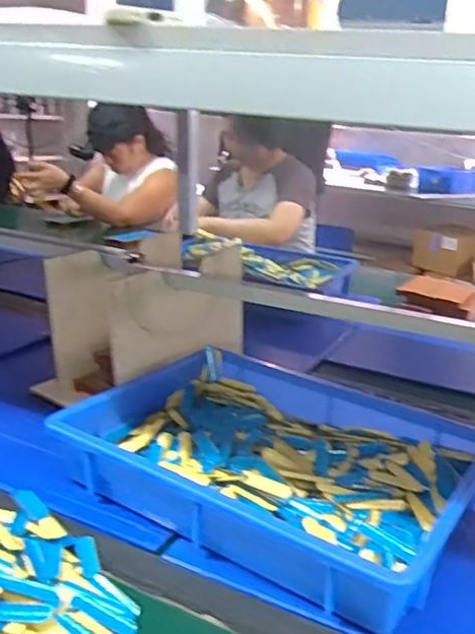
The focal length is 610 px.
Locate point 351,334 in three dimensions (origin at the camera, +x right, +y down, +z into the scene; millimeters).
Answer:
(236, 37, 1233)

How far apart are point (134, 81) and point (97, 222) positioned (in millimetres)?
1663

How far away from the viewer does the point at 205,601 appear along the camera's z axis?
0.546 m

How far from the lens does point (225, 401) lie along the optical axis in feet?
2.709

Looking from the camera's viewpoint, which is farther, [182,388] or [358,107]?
[182,388]

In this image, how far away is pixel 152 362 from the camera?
869 mm

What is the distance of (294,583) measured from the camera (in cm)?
53.7

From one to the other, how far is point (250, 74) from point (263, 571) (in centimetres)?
45.1

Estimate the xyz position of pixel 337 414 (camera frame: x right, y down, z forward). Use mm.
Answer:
(133, 128, 791)

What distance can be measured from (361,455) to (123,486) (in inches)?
10.63

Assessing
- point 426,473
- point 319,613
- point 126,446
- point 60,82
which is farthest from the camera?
point 126,446

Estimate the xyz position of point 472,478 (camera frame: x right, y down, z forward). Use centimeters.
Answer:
(24.3, 16.6, 60.3)

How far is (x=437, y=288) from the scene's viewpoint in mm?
1340

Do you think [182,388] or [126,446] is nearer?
[126,446]

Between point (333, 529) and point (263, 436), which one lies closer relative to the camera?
point (333, 529)

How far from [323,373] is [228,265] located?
0.275 metres

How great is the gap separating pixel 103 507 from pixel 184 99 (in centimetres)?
42.3

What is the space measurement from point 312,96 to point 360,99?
0.159 ft

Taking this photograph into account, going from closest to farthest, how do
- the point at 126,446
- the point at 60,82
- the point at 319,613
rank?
the point at 319,613 → the point at 60,82 → the point at 126,446

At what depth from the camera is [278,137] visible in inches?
75.18

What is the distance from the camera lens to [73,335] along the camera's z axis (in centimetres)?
87.5

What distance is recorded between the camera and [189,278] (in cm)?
87.4

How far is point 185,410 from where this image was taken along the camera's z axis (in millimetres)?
812
